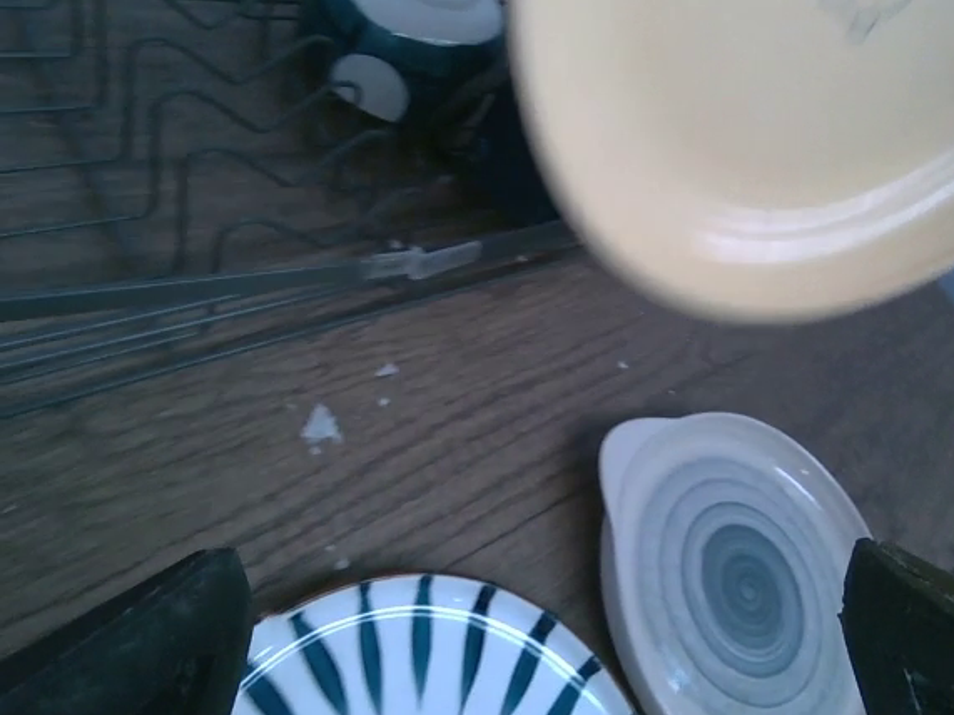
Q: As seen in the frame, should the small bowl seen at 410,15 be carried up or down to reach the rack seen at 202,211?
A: Down
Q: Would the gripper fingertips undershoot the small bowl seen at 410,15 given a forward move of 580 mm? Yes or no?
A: No
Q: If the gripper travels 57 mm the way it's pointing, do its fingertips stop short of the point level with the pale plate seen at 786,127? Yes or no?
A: Yes
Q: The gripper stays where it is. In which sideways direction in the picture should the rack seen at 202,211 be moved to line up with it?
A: Right
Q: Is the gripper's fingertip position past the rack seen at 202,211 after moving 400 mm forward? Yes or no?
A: Yes
